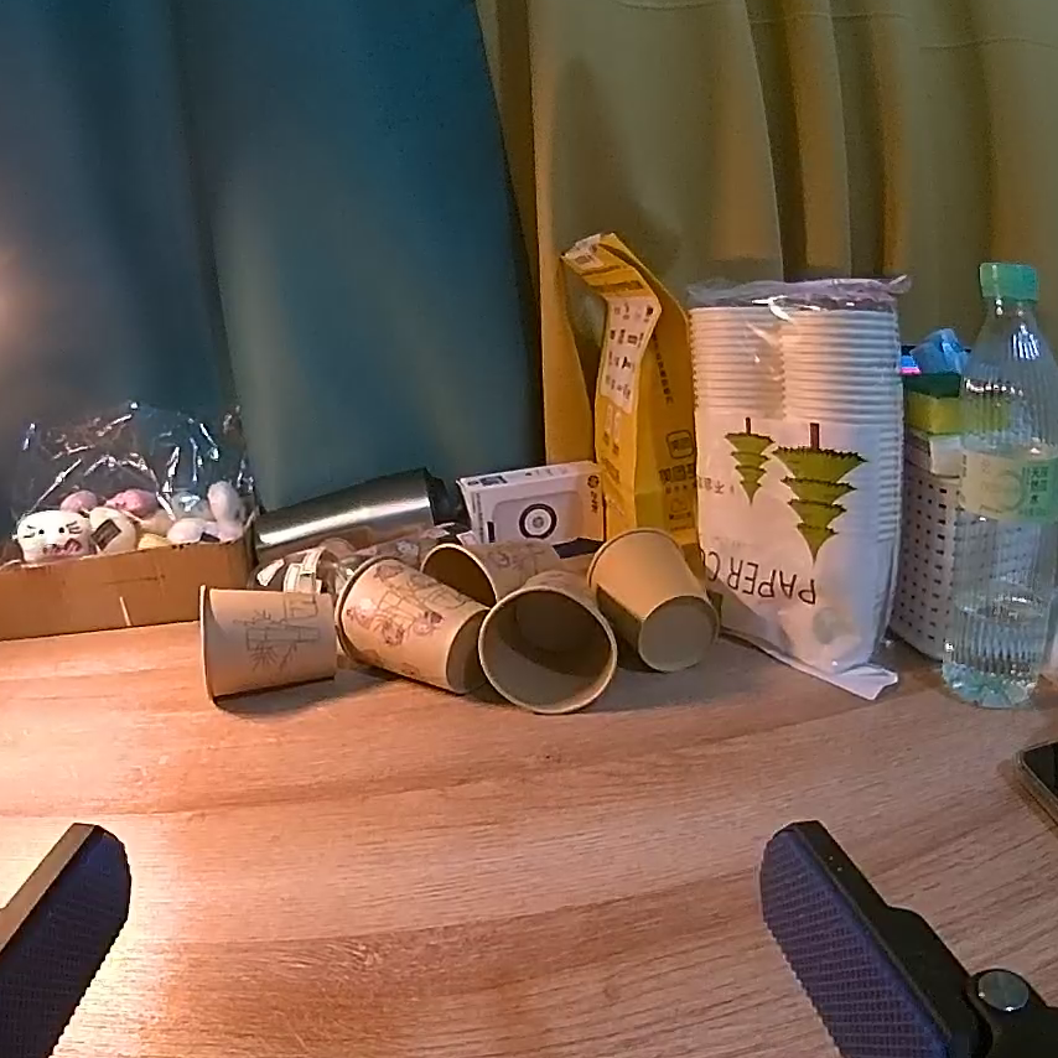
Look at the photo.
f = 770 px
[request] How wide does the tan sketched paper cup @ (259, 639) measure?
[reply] 83 mm.
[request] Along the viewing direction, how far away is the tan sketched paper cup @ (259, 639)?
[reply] 459 mm.
